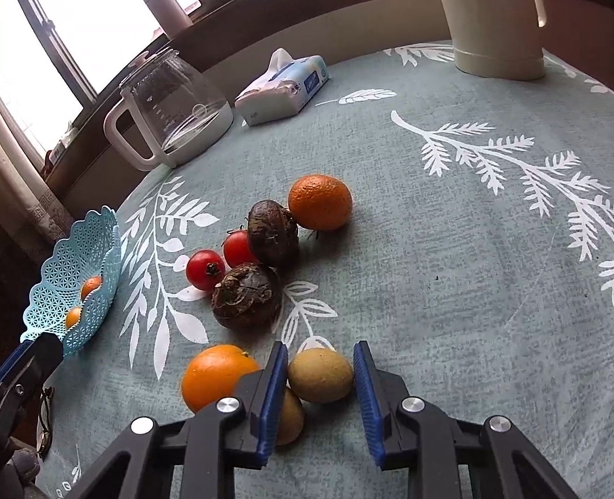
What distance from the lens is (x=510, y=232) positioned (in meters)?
0.129

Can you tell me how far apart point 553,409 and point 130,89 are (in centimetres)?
56.7

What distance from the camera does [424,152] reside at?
19.7 cm

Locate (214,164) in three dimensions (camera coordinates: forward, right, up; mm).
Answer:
(344, -117, 109)

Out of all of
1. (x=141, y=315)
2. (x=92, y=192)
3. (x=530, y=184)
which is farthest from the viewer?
(x=92, y=192)

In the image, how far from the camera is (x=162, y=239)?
29.6cm

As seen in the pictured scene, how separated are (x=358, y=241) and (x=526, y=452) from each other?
0.142 metres

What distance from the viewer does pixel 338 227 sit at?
0.186m

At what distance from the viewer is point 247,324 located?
155 millimetres

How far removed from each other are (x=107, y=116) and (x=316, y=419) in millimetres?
490

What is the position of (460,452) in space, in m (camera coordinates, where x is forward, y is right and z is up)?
(0.056, 0.042, -0.054)

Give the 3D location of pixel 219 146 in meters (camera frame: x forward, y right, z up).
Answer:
(0.393, -0.128, 0.152)

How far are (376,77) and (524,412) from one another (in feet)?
1.294

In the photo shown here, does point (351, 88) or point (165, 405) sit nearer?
point (165, 405)

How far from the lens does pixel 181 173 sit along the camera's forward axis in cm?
40.2

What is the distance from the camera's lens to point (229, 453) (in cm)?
6.0

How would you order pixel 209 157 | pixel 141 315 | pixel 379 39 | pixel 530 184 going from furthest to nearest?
pixel 379 39, pixel 209 157, pixel 141 315, pixel 530 184

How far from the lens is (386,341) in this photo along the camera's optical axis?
12.5 cm

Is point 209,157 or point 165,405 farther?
point 209,157

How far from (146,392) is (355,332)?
0.507 ft

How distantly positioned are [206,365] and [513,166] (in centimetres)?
21.8

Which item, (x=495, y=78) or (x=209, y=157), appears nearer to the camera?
(x=495, y=78)

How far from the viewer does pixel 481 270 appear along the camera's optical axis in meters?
0.124
